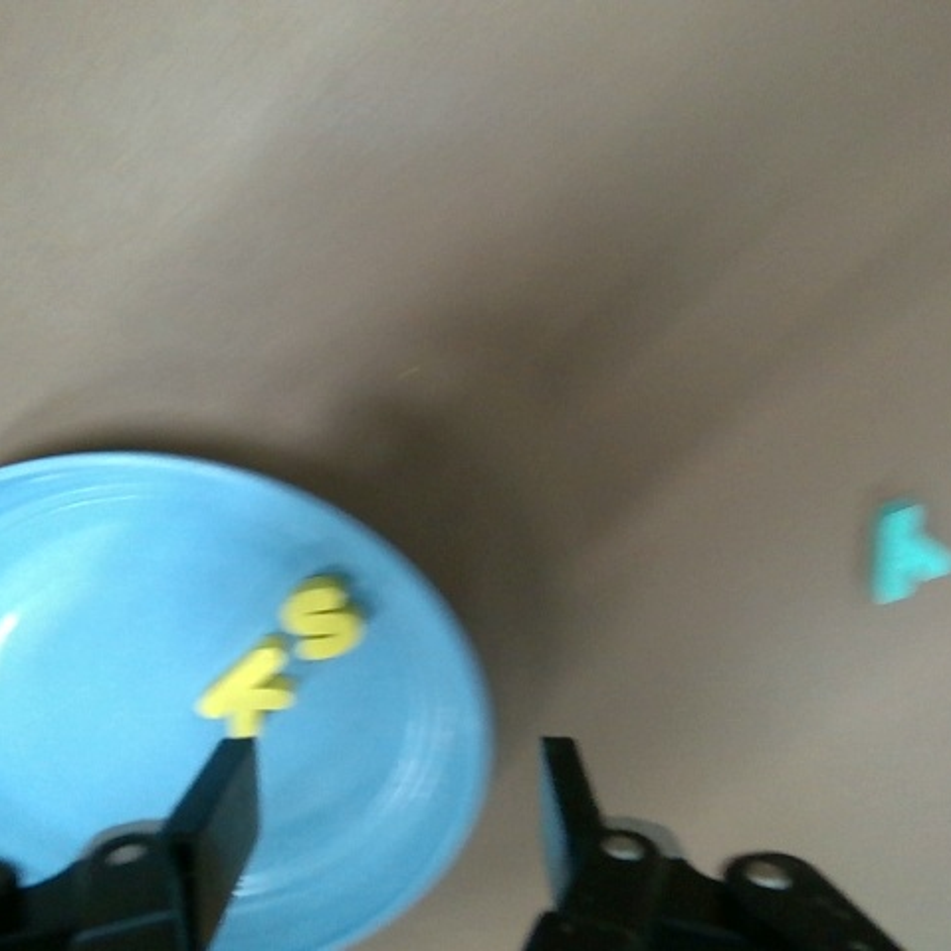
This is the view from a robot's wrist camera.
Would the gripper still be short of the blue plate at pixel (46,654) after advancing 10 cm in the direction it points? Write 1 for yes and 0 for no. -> 0
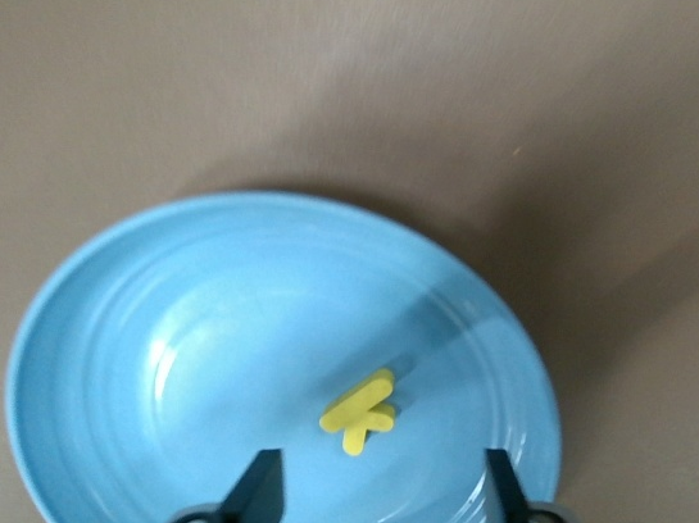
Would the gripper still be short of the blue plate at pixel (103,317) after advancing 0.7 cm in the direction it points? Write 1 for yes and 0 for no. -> 1
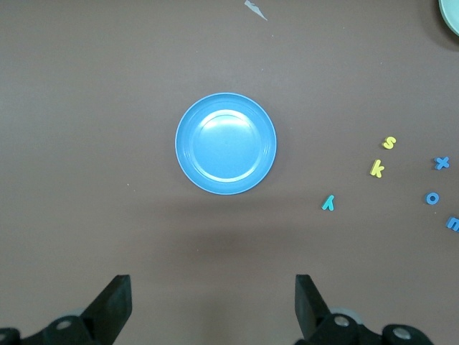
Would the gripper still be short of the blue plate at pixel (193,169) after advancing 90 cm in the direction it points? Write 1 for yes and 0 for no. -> 0
